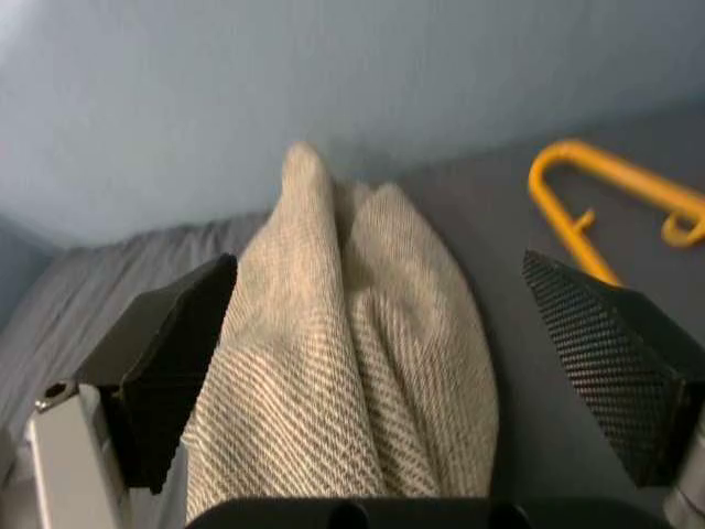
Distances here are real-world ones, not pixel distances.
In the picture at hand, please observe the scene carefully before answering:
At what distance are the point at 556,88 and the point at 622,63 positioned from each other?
5.1 centimetres

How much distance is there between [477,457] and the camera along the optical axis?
205 millimetres

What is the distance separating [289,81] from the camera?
424 mm

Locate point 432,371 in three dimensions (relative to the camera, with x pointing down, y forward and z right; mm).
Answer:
(48, 217, 50)

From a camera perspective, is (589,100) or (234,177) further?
(234,177)

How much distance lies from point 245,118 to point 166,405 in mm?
447

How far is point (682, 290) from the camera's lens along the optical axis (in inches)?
9.12

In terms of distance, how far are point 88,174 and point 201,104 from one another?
38.6cm

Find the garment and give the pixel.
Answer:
(353, 364)

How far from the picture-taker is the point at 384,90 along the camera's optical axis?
0.396 meters

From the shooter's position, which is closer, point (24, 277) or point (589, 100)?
point (589, 100)

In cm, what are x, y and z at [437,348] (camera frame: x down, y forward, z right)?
(3.8, 22.5, 5.6)

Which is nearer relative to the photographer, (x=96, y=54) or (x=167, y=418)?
(x=167, y=418)

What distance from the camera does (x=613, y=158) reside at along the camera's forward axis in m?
0.322

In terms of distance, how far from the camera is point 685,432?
6.9 centimetres

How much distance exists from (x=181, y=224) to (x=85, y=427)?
732mm

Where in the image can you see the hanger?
[564,226]

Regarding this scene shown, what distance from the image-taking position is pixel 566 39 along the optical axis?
312 millimetres

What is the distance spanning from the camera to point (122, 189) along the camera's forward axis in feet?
2.303
